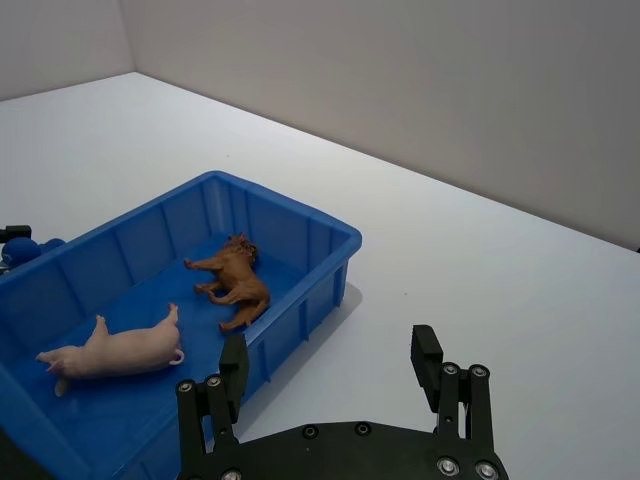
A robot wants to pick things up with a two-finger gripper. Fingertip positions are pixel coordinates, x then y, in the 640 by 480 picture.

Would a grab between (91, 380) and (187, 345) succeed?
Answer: No

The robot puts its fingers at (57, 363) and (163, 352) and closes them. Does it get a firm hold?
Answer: No

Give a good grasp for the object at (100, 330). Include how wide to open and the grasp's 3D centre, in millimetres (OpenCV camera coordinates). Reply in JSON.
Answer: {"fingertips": [[111, 397], [115, 323]], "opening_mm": 68, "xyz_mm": [-153, 89, 295]}

